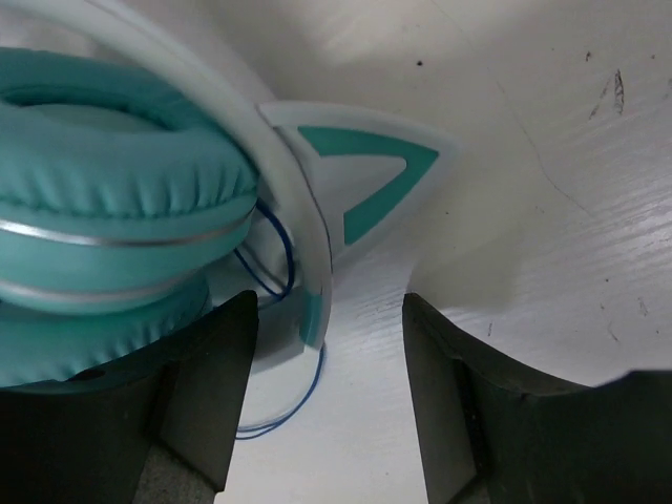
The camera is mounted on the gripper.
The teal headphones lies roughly 8 cm from the fingertips.
